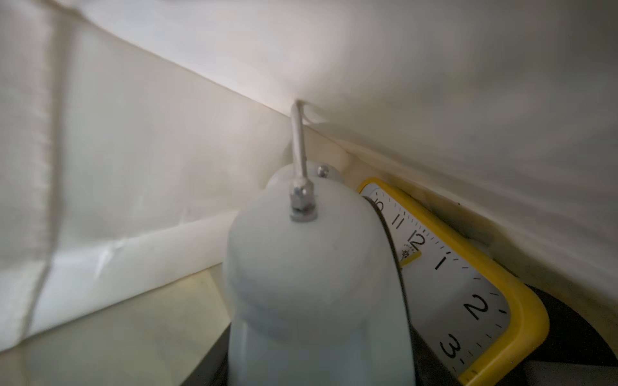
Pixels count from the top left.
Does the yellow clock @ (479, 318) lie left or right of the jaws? right
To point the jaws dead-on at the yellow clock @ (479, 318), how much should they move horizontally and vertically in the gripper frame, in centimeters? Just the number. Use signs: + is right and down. (8.8, 2.2)
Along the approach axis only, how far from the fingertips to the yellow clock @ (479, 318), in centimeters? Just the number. 1.4
